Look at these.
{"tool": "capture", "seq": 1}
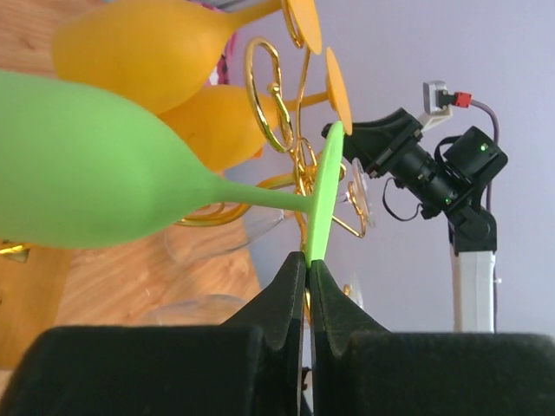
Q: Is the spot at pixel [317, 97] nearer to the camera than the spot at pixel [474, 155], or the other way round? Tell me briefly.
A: It's the spot at pixel [317, 97].
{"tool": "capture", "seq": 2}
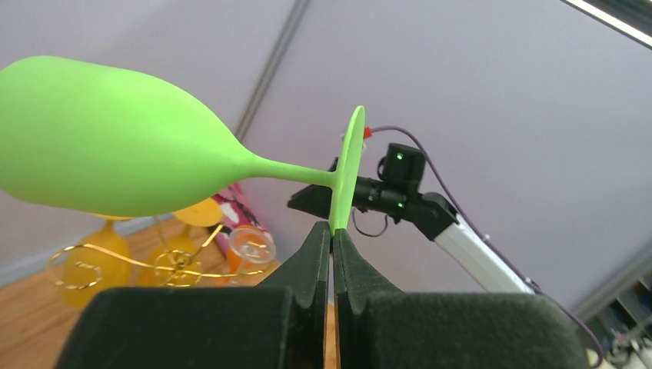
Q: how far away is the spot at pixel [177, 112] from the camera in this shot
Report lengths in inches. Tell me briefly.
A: The spot at pixel [177, 112] sits about 6.1 in away.
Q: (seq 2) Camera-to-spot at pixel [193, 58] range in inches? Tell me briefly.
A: The spot at pixel [193, 58] sits about 27.8 in away.
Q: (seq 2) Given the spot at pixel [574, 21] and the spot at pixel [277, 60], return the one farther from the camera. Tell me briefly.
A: It's the spot at pixel [277, 60].
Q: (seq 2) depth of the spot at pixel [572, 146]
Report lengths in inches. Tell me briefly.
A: Its depth is about 28.8 in.
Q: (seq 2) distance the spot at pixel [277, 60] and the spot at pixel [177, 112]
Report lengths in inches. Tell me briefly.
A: About 33.0 in.
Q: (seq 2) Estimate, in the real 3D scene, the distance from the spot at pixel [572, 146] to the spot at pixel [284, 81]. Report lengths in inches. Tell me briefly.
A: Straight line: 28.7 in.
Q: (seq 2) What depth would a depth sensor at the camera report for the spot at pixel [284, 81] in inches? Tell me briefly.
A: 36.8 in, roughly.
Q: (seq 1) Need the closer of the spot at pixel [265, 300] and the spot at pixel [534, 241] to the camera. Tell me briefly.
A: The spot at pixel [265, 300], by the look of it.
